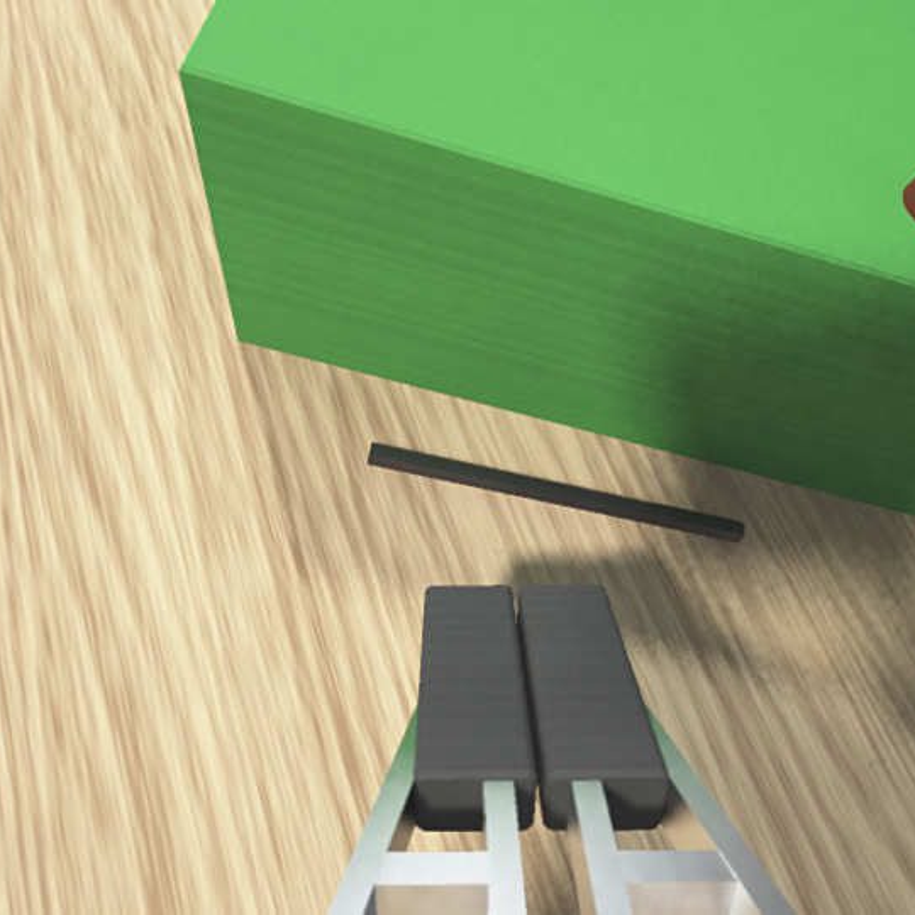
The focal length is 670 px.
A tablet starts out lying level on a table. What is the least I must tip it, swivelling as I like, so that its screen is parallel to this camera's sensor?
25 degrees
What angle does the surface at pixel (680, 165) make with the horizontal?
0 degrees
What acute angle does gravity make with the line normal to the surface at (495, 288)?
90 degrees
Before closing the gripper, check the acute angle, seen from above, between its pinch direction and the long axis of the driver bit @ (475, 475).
9 degrees
